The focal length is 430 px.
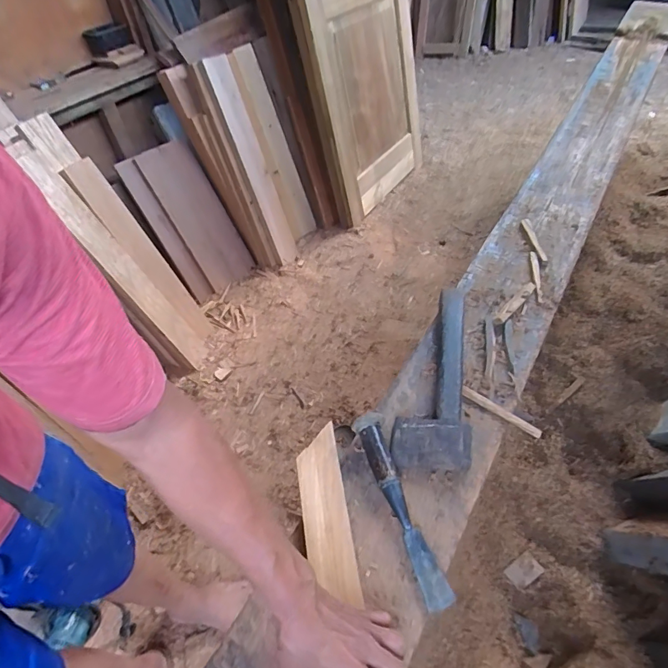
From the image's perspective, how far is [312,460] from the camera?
60.5cm

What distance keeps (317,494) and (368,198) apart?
181.8cm

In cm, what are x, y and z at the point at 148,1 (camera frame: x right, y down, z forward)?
(-57.6, -103.3, 134.7)

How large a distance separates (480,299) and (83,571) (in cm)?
76.9

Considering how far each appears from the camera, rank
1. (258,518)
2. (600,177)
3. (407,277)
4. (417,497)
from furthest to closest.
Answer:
(407,277) > (600,177) > (417,497) > (258,518)

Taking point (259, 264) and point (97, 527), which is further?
point (259, 264)

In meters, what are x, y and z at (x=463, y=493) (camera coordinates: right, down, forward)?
(0.175, 0.215, 0.583)

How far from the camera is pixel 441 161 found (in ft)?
8.008

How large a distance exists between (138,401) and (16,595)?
435mm

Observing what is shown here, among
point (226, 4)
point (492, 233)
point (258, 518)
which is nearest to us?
point (258, 518)

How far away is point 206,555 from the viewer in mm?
1108

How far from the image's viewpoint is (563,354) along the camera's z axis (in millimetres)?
1188

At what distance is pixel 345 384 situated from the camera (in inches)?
56.90

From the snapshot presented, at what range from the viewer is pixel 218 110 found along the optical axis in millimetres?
1442

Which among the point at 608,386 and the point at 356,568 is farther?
the point at 608,386

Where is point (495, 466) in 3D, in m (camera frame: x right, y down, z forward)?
(0.401, 0.328, 1.074)

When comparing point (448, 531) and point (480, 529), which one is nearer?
point (448, 531)

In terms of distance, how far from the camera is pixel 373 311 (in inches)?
65.92

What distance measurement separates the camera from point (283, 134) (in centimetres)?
168.3

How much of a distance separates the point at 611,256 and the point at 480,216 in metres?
0.813

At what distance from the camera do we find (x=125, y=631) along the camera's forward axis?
1.001 meters

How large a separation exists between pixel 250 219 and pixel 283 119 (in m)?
0.409

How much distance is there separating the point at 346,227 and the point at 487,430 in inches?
56.94
